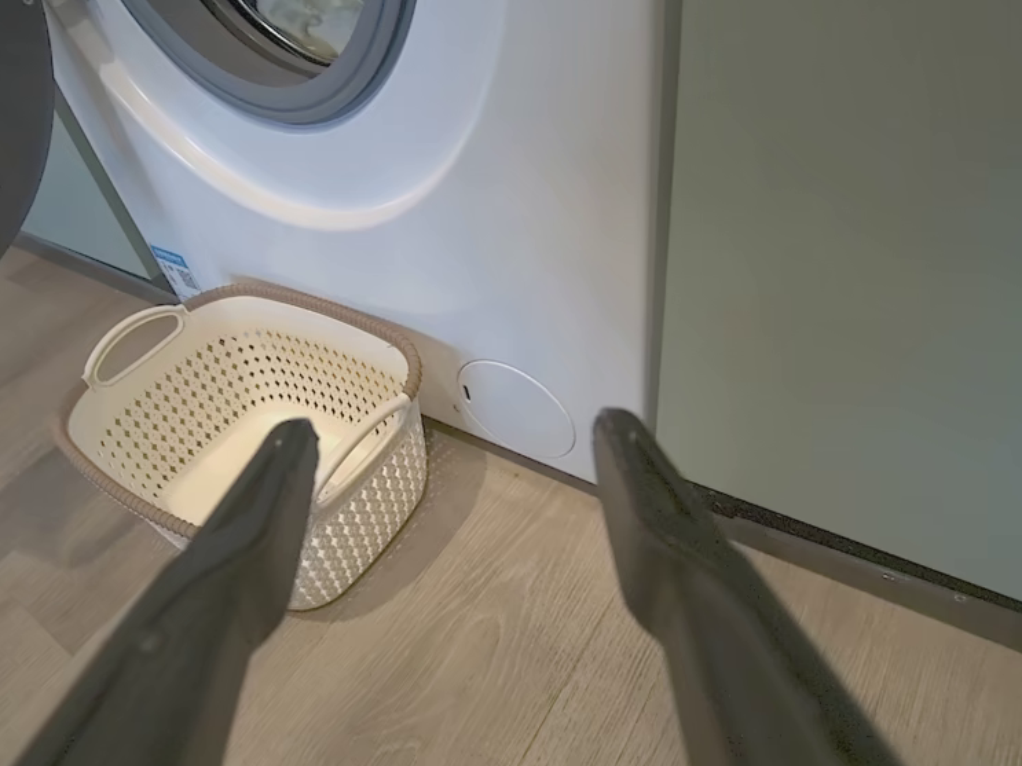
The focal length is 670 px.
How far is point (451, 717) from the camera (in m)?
0.450
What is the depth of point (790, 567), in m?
0.495
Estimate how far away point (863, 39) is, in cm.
24.2
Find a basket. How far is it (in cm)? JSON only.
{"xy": [273, 358], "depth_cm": 67.5}
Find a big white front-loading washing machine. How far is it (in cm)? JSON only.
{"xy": [413, 179], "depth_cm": 44.6}
